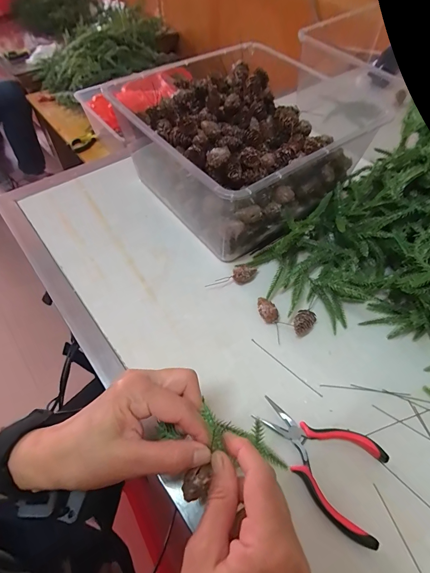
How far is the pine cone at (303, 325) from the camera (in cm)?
39.1
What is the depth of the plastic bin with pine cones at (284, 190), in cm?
48.3
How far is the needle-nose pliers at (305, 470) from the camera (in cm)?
31.0
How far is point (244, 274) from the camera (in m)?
0.421
